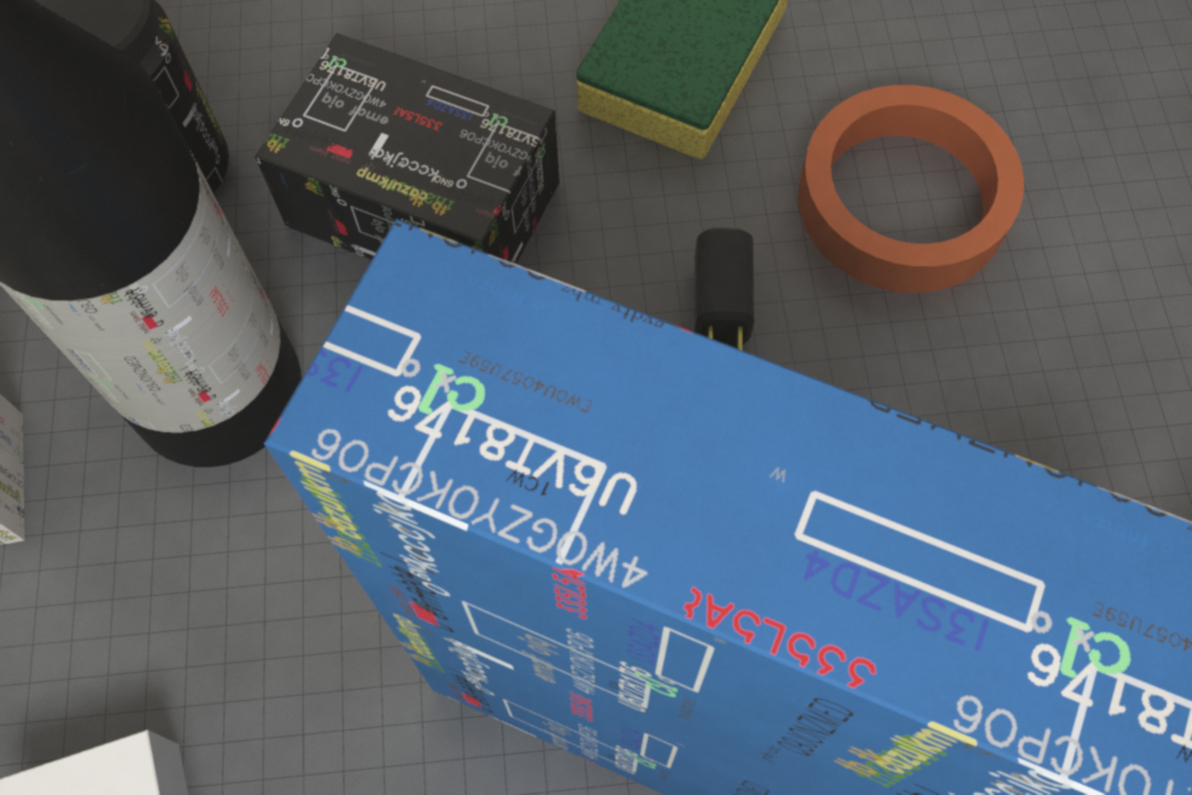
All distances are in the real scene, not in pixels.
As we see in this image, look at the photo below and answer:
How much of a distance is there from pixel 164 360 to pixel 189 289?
0.036 m

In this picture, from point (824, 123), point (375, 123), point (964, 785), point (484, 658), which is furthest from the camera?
point (824, 123)

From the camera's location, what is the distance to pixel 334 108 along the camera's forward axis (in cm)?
53.5

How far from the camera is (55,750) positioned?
0.480m

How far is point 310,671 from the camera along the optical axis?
49.2 centimetres

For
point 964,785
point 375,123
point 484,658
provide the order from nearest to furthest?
point 964,785, point 484,658, point 375,123

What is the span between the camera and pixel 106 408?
21.27 inches

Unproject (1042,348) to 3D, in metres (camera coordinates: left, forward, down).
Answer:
(-0.200, 0.549, -0.022)

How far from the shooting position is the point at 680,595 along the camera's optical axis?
0.233 meters

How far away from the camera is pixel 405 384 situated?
25.1cm

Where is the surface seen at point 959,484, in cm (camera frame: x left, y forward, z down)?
(-7.2, 24.2, 1.7)

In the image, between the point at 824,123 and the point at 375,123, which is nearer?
the point at 375,123

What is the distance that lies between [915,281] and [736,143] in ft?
0.371

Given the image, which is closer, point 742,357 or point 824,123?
point 742,357

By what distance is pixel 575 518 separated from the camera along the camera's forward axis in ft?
0.785

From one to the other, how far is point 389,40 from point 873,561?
470 mm

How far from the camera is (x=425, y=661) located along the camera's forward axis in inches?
16.72

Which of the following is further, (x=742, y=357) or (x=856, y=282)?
(x=856, y=282)

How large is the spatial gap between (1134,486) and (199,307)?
0.387m

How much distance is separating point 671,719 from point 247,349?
23.8 centimetres

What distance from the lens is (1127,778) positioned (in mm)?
219

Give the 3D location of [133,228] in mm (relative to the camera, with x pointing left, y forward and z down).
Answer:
(142, 375, -52)

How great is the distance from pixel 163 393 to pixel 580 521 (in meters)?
0.272
